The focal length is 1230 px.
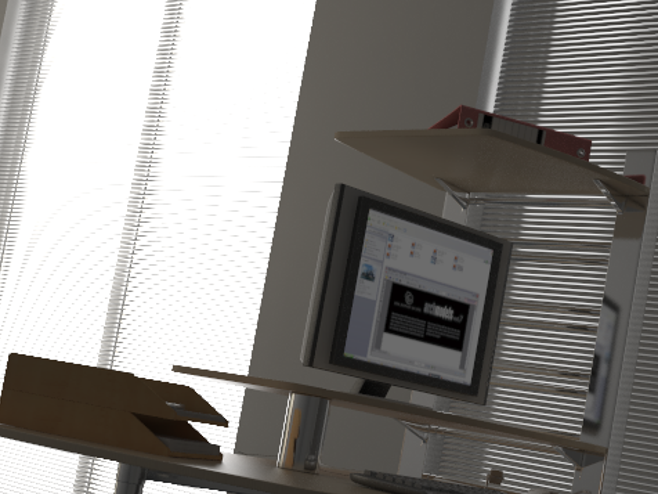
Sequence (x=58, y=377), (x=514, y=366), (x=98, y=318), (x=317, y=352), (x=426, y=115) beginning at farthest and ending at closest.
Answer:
(x=98, y=318) → (x=426, y=115) → (x=514, y=366) → (x=317, y=352) → (x=58, y=377)

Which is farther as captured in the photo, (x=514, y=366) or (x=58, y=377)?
(x=514, y=366)

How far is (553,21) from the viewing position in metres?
4.17

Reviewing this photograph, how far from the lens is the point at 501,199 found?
3059 mm

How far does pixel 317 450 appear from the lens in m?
2.23

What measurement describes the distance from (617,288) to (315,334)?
29.9 inches

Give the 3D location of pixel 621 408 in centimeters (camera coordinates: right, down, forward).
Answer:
(65, 36, 275)

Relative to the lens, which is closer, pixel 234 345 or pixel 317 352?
pixel 317 352

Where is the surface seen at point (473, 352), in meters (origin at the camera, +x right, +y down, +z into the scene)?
(0.32, 0.23, 2.71)

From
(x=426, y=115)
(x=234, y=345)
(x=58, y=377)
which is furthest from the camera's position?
(x=234, y=345)

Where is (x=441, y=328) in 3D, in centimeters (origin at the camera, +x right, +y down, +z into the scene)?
(24, 18, 265)

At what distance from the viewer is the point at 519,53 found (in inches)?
166

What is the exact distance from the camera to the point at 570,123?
4044mm

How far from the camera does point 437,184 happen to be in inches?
120

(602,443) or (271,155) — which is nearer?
(602,443)

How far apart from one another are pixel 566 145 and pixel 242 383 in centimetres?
92

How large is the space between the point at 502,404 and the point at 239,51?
1935 millimetres

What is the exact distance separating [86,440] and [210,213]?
10.7ft

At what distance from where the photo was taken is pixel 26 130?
5.86 meters

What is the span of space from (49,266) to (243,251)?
4.00 feet

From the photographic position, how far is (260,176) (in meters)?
4.82

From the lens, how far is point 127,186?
5.34 meters

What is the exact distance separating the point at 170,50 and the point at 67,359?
1445 millimetres
